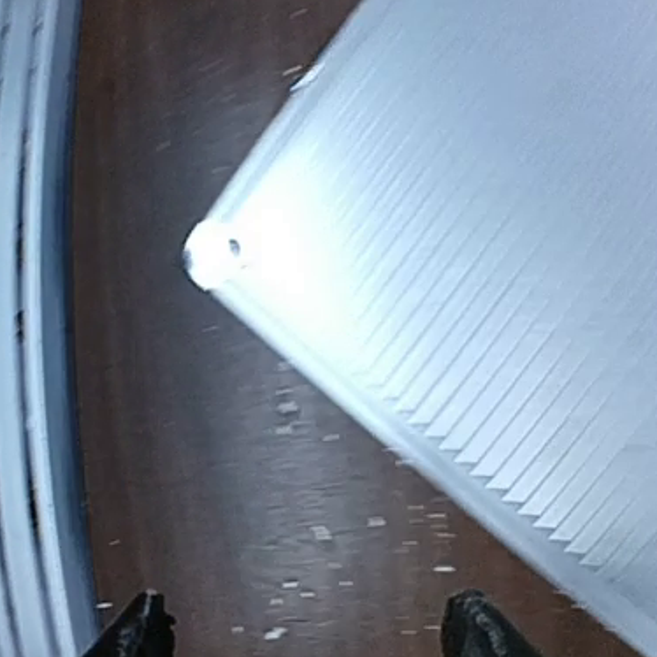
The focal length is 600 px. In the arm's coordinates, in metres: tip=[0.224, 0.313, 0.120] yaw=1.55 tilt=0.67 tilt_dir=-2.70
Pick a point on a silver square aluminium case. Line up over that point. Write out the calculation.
Silver square aluminium case: at (538, 220)
Where the gripper would land: (415, 514)
Offset right in the image: about 0.043 m
Offset up in the image: about 0.079 m
Image right, in the arm's axes = (cos(yaw), sin(yaw)) = (cos(1.55), sin(1.55)) = (0.021, 1.000)
Image up, in the arm's axes = (-sin(yaw), cos(yaw)) = (-1.000, 0.021)
Move = offset right * image right + offset up * image up = 0.043 * (0.021, 1.000) + 0.079 * (-1.000, 0.021) = (-0.078, 0.045) m
New position = tip + move = (0.224, 0.313) + (-0.078, 0.045) = (0.146, 0.358) m
Length of the move = sqrt((-0.078)^2 + 0.045^2) = 0.090 m
Lined up before the move (within 0.02 m)? 0.090 >= 0.02, so no
